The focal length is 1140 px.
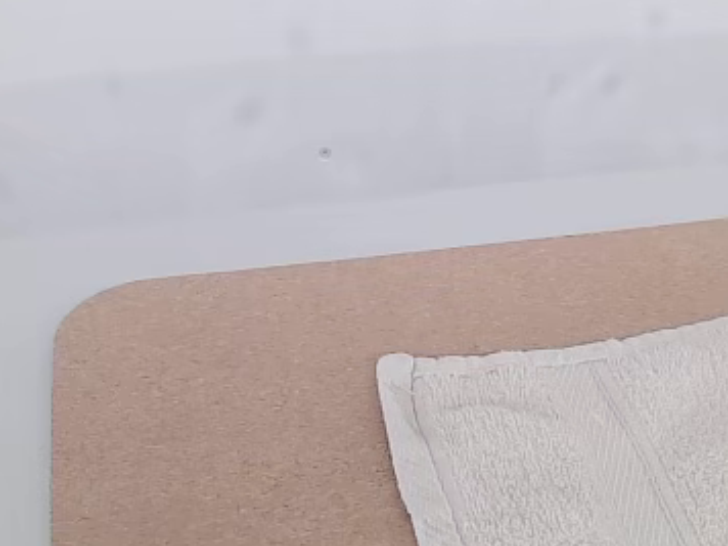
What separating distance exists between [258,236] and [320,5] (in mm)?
291

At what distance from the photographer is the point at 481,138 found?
82.2cm

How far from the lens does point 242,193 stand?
0.815m

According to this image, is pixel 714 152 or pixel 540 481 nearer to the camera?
pixel 540 481

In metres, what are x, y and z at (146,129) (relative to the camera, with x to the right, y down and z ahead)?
(-0.152, -0.099, 0.770)

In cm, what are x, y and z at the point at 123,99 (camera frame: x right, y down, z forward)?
(-16.5, -11.8, 75.1)

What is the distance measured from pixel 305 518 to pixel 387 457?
41mm

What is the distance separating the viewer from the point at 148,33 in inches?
28.49

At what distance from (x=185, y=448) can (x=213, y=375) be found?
1.52 inches

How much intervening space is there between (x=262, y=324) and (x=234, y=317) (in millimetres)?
12

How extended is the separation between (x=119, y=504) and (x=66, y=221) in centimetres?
47.1

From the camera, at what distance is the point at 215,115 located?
2.535 ft

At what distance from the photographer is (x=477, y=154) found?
0.832m

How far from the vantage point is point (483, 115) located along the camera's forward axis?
811 millimetres

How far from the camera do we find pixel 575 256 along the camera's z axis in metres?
0.477

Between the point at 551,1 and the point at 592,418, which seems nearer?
the point at 592,418

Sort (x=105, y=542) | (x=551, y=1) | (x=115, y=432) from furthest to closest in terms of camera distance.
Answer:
(x=551, y=1) > (x=115, y=432) > (x=105, y=542)

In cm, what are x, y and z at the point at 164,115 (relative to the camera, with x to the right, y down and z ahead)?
(-13.8, -10.8, 76.5)

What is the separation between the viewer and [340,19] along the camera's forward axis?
743 millimetres

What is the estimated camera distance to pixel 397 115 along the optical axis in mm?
798

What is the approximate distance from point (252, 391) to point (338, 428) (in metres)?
0.036

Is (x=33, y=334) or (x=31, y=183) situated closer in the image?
(x=33, y=334)

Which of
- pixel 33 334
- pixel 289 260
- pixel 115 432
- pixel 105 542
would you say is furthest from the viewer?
pixel 289 260
